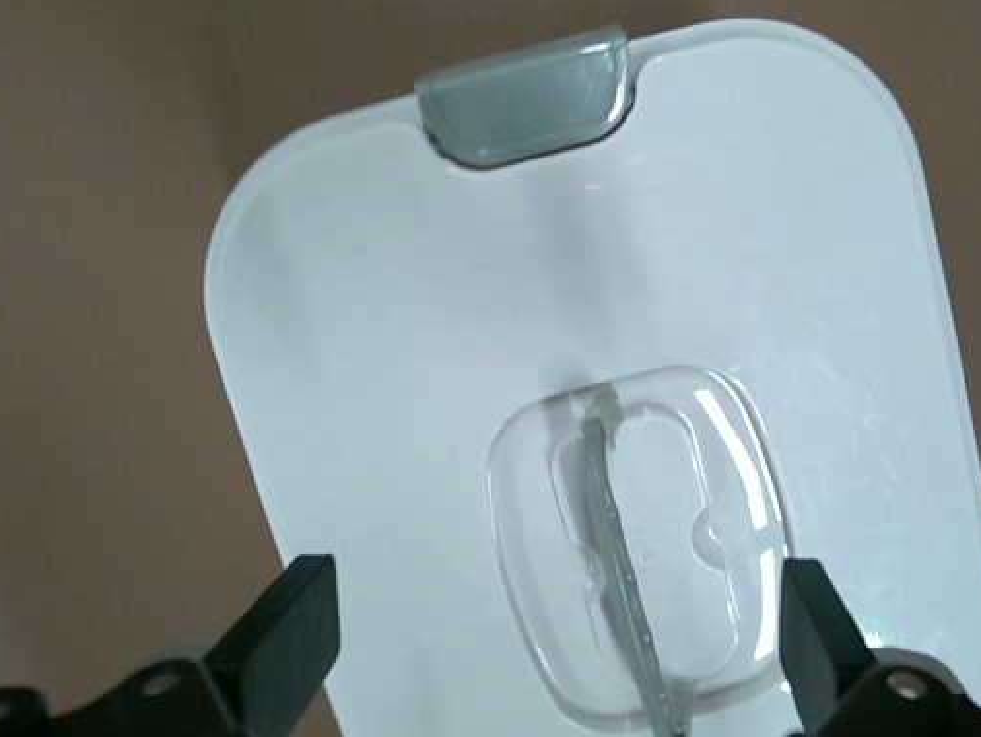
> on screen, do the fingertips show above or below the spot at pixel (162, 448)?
below
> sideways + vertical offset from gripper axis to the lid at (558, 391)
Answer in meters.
left 0.005 m and up 0.030 m
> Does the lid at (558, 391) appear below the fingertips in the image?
no
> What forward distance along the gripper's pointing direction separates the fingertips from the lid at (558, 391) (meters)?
0.084 m
